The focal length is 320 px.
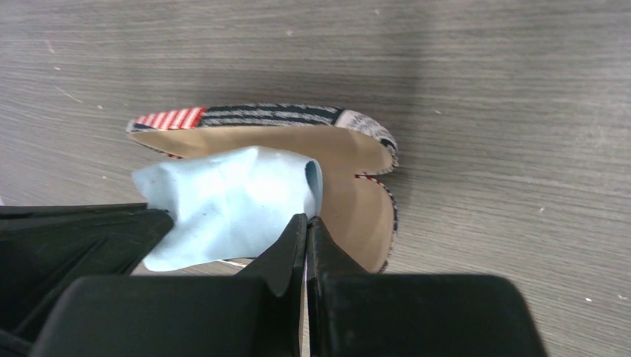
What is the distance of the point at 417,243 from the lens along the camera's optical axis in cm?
18.4

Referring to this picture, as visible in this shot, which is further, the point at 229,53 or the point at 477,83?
the point at 229,53

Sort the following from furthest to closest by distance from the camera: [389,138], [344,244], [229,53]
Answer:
[229,53] → [344,244] → [389,138]

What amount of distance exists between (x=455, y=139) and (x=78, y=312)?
0.516ft

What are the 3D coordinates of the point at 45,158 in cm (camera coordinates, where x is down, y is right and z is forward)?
(-2.7, -29.0, 34.7)

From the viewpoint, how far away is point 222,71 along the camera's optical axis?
0.201m

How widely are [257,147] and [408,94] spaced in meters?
0.078

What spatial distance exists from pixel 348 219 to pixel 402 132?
53 mm

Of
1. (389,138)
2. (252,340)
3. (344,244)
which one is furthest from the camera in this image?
(344,244)

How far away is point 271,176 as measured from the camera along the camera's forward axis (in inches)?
5.90

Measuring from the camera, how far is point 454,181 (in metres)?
0.162

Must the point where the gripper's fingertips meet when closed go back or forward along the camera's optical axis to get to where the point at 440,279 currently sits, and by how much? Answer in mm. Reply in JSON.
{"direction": "back", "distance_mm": 115}

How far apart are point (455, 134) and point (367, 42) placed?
0.062m

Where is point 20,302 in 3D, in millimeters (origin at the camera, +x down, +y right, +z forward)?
(51, -124, 136)

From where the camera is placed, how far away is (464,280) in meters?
0.034

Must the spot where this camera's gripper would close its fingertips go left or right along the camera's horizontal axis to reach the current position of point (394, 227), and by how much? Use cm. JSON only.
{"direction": "right", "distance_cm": 4.3}

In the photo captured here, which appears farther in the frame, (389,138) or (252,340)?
(389,138)

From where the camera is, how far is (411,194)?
0.573 feet

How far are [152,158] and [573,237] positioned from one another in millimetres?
282

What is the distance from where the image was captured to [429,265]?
18.6cm

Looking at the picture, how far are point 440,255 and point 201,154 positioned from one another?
0.147 meters

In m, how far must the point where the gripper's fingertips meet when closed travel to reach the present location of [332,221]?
0.017

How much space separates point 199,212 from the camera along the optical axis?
176 mm

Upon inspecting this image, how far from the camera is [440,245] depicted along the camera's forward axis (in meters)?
0.178

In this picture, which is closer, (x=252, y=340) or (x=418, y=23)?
(x=252, y=340)

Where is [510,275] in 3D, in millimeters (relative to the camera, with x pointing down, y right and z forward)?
(49, 104, 167)

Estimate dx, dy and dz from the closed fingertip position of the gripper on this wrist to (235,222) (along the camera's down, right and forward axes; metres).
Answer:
(0.003, -0.037, 0.021)
